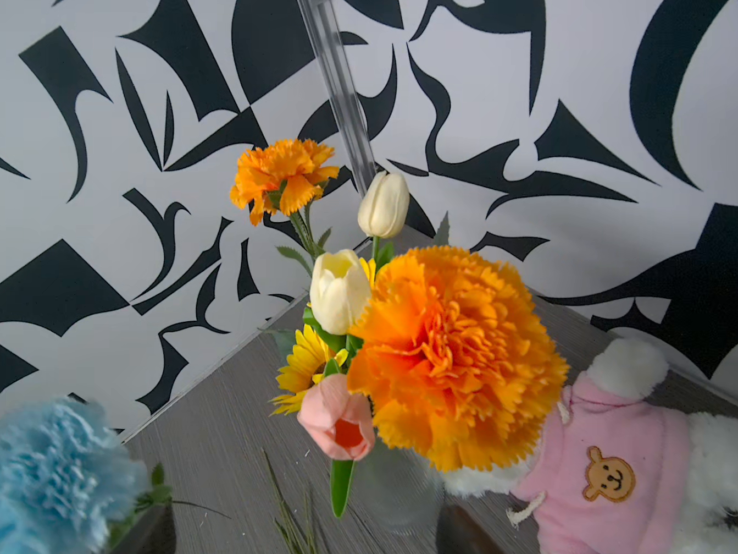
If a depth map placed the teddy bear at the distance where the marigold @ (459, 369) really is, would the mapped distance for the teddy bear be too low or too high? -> Too low
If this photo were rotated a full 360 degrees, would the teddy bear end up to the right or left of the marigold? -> Right
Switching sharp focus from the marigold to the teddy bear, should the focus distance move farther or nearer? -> Farther
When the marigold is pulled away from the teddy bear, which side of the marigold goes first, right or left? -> Left
